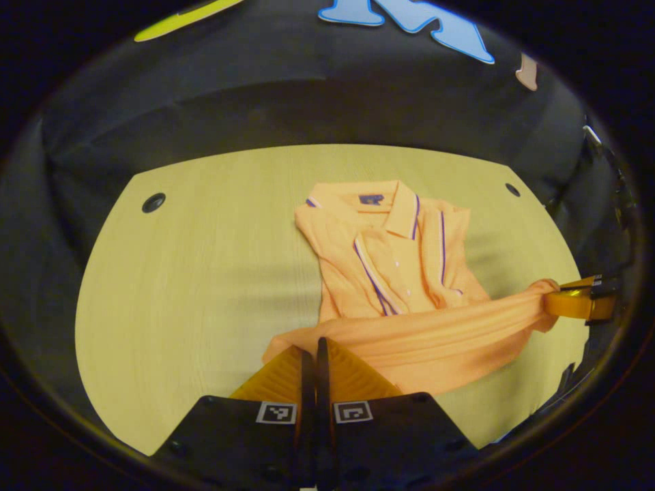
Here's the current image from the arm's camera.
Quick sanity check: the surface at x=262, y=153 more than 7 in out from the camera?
yes
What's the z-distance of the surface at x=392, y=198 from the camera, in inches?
approx. 14.3 in
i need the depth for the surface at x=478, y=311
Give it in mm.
approx. 176 mm
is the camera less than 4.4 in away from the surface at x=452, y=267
no
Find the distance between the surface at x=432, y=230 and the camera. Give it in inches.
approx. 11.9 in
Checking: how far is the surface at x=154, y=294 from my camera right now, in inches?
approx. 9.2 in
